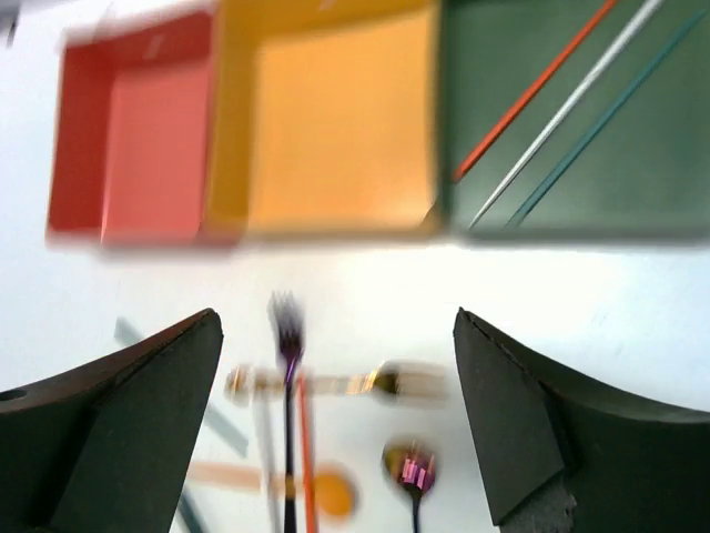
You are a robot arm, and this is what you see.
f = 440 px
From the camera, how far is the point at (496, 382) (inches)? Digits only.
Answer:
4
Between the point at (651, 102) and the point at (496, 382), how far is it (inches)? Digits only.
Answer:
12
What's the 3D distance the point at (14, 394) to the point at (685, 109) (inches)? Digits only.
Answer:
15
Measure the straight-line distance from the point at (304, 370) to the point at (546, 28). I need it in inches. Digits only.
Answer:
13
